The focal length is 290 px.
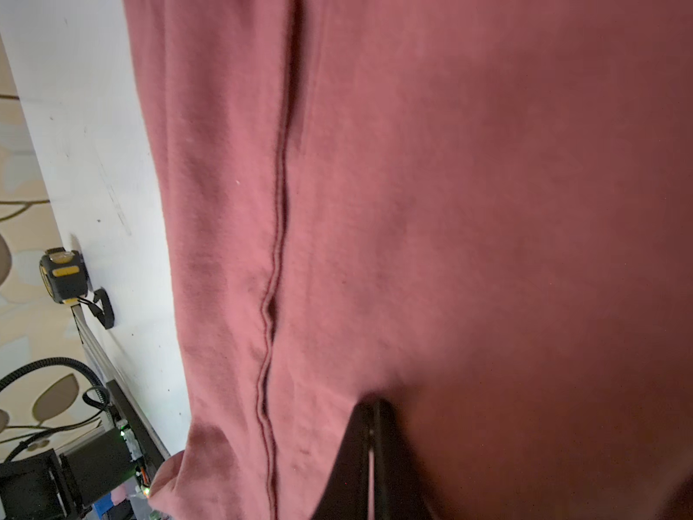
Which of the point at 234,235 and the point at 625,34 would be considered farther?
the point at 234,235

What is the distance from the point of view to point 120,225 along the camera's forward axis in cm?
25.0

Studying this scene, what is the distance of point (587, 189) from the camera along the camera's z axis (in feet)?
0.151

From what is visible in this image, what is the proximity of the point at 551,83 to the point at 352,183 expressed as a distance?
44mm

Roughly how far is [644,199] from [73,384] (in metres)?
0.879

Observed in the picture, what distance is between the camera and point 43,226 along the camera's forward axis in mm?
528

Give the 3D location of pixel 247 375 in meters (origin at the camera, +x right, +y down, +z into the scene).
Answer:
(-0.044, 0.049, 0.137)

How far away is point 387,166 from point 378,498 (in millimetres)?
69

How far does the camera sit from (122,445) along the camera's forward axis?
1.294 ft

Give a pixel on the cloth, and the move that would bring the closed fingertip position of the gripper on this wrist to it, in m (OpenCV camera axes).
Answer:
(483,260), offset (0.023, -0.048, -0.034)

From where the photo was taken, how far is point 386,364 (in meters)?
0.083

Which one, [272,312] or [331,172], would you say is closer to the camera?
[331,172]

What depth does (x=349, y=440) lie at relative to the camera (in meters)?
0.075

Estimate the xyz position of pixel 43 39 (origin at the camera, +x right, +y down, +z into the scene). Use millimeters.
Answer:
(-248, -170, 258)

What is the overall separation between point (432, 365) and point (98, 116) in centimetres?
26.8

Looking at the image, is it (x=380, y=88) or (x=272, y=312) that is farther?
(x=272, y=312)

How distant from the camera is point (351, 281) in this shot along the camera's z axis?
8.4 centimetres

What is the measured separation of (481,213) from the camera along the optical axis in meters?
0.058
